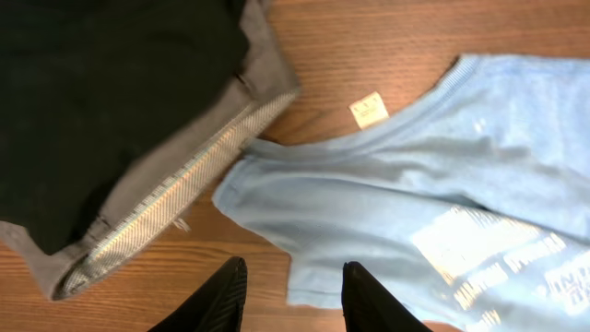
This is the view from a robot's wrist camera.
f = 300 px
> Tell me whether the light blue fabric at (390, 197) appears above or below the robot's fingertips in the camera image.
Above.
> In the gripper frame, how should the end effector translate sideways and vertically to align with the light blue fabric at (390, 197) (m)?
Right 0.084 m, then down 0.070 m.
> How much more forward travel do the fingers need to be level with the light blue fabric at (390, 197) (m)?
About 0.157 m.
